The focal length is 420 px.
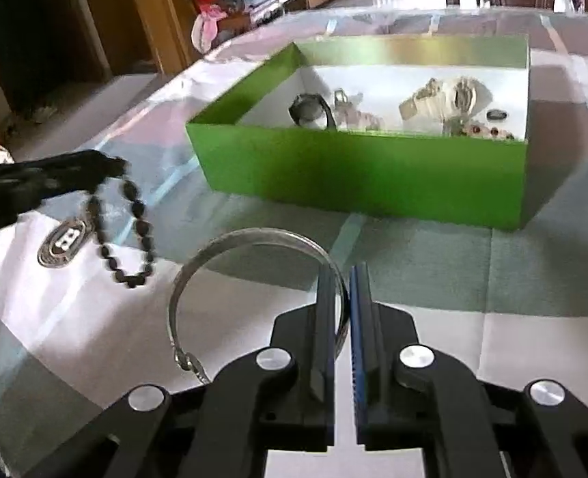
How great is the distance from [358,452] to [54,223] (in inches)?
15.73

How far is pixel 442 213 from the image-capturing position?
0.927 feet

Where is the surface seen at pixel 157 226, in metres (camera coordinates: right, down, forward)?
(-0.125, -0.009, 0.372)

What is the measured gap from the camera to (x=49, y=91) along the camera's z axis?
4.000 m

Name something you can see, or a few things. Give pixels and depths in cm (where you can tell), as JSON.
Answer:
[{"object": "bead bracelet", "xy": [123, 231]}, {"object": "green box", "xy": [371, 173], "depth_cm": 28.4}]

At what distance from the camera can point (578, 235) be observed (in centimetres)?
24.2

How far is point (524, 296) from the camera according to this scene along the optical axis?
0.226 meters

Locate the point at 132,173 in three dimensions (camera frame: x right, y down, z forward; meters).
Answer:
(-0.191, -0.071, 0.465)

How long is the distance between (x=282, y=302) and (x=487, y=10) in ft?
2.219

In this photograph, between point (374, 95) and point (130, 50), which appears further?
point (130, 50)

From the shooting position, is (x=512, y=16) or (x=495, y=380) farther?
(x=512, y=16)

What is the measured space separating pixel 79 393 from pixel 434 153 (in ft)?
0.952

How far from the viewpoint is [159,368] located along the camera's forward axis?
259mm

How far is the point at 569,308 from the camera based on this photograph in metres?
0.208

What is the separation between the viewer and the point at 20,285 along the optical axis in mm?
357

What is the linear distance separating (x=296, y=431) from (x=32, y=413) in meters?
0.275

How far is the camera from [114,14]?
335.4 cm

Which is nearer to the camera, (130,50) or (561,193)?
(561,193)
